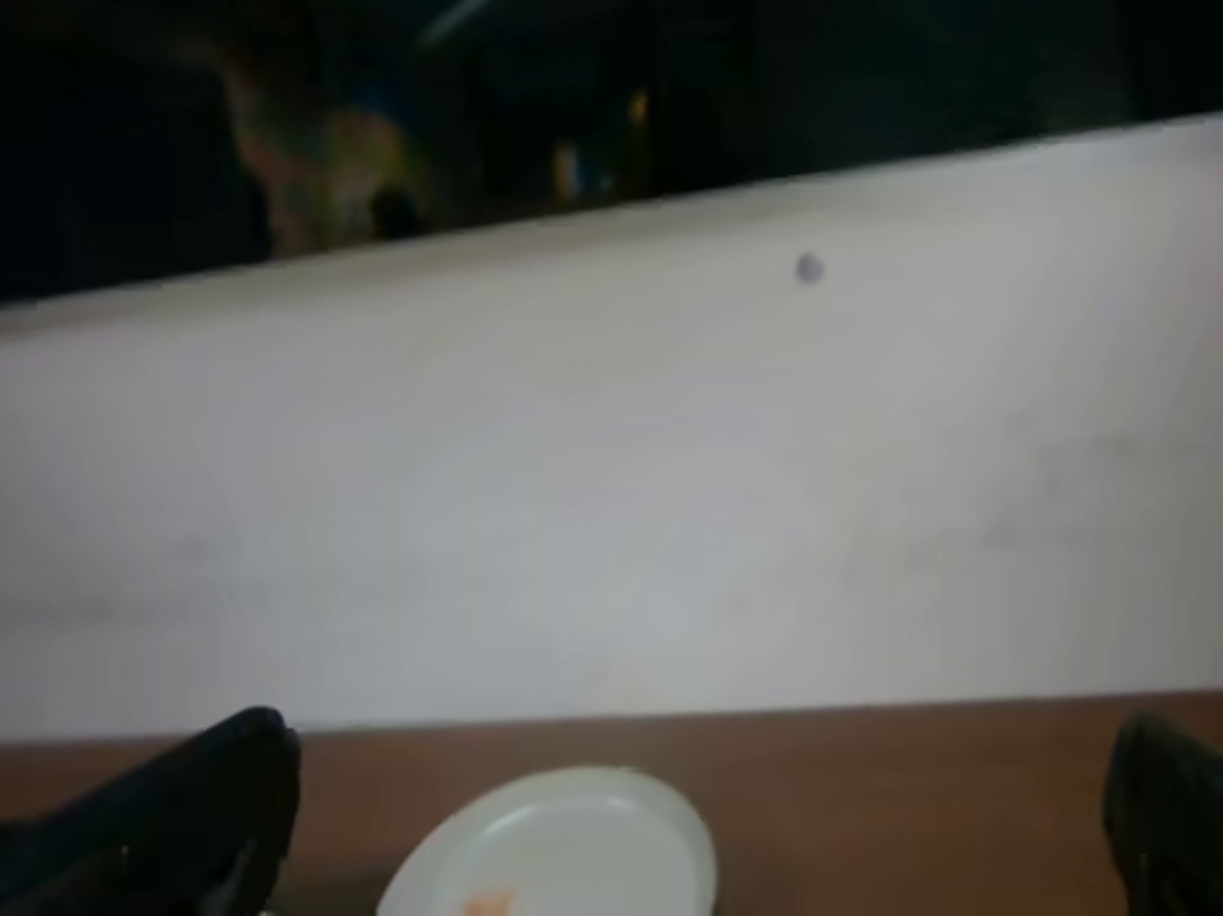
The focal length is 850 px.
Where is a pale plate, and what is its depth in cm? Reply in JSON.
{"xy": [580, 841], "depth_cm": 50.8}
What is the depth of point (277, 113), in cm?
59.4
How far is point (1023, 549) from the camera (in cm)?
58.6
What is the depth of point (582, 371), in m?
0.605
